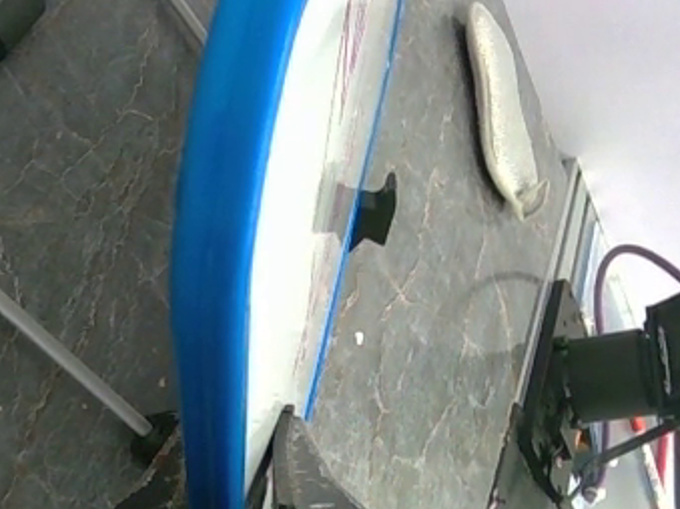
Give me the direct distance from the spot at 502,61 to the spot at 530,485.
Options: 31.5 centimetres | 19.2 centimetres | 11.7 centimetres | 7.1 centimetres
Answer:
31.5 centimetres
Range to the spot at 502,61?
Options: 62.5 centimetres | 28.8 centimetres
Answer:
62.5 centimetres
Distance of the spot at 87,471 from the lens?
Options: 21.1 centimetres | 42.7 centimetres
Answer:
21.1 centimetres
farther from camera: the spot at 15,371 or the spot at 512,333?
Options: the spot at 15,371 | the spot at 512,333
Answer:
the spot at 512,333
How far from the camera would you say the spot at 650,403 is?
Options: 94.0 centimetres | 54.6 centimetres
Answer:
54.6 centimetres
Report the point-to-point distance between the spot at 512,333 and the spot at 15,371.
Options: 68.2 centimetres | 113.2 centimetres | 187.6 centimetres | 41.2 centimetres
Answer:
41.2 centimetres
